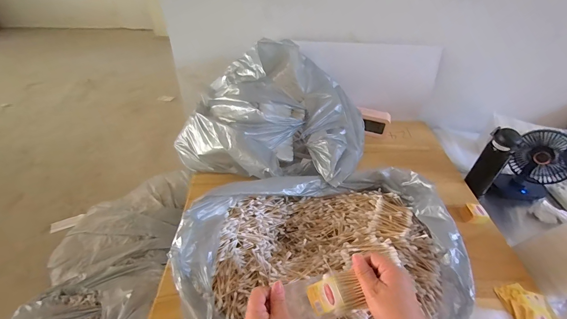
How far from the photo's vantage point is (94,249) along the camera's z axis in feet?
3.46

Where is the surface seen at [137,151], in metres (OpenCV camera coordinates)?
(-0.961, -0.051, 1.893)

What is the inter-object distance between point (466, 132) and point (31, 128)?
230.0 cm

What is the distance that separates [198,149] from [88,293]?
0.56m

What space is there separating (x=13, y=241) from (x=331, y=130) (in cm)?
139.1

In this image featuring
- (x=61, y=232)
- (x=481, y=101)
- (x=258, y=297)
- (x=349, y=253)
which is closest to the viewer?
(x=258, y=297)

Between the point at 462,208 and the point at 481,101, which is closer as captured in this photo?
the point at 462,208

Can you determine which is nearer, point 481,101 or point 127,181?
point 481,101

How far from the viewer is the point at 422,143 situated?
3.207 feet

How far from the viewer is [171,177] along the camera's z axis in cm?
126.2

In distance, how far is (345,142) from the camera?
709mm

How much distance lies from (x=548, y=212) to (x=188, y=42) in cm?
114.9

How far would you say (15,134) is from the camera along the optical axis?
1.67 metres

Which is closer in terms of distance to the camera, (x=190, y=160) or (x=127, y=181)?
(x=190, y=160)

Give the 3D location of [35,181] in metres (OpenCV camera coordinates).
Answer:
(-1.252, 0.112, 1.450)

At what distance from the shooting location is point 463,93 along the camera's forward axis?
1.04m

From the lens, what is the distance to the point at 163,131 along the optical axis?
2021 mm

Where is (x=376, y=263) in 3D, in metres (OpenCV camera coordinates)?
(0.133, 0.148, 0.408)

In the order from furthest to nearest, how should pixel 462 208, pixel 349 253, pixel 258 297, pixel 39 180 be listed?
pixel 39 180
pixel 462 208
pixel 349 253
pixel 258 297

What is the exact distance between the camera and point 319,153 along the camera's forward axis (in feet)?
2.19

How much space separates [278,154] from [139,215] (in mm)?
716

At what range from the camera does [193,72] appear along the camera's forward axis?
932 millimetres

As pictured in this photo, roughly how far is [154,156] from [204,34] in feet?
4.31
